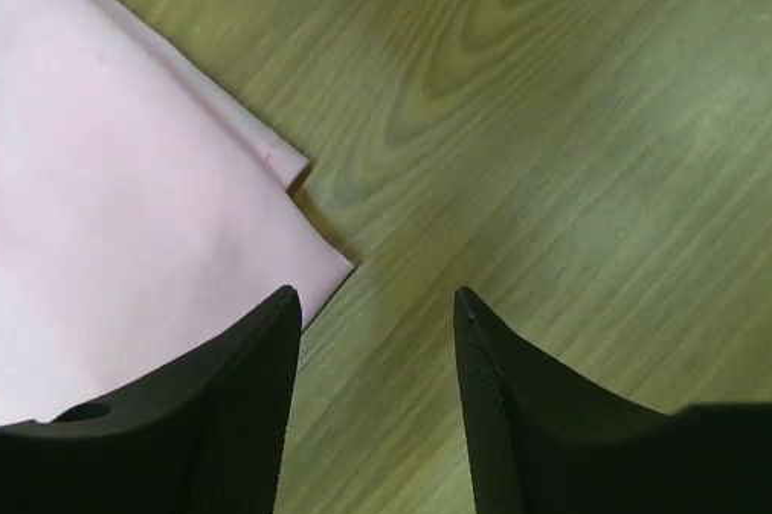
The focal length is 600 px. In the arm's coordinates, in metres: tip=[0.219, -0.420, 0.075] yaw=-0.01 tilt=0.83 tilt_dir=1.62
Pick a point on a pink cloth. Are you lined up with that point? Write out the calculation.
Pink cloth: at (101, 214)
Going straight down, the gripper lands at: (393, 271)
Gap right in the image ≈ -0.093 m
Gap up in the image ≈ 0.021 m
Image right, in the arm's axes = (cos(yaw), sin(yaw)) = (cos(-0.01), sin(-0.01)) = (1.000, -0.010)
Image up, in the arm's axes = (-sin(yaw), cos(yaw)) = (0.010, 1.000)
Move = gap right * image right + gap up * image up = -0.093 * (1.000, -0.010) + 0.021 * (0.010, 1.000) = (-0.093, 0.022) m
Goal = tip + move = (0.219, -0.420) + (-0.093, 0.022) = (0.126, -0.398) m
Length of the move = sqrt((-0.093)^2 + 0.022^2) = 0.096 m
Lined up (within 0.02 m)? 0.096 >= 0.02, so no
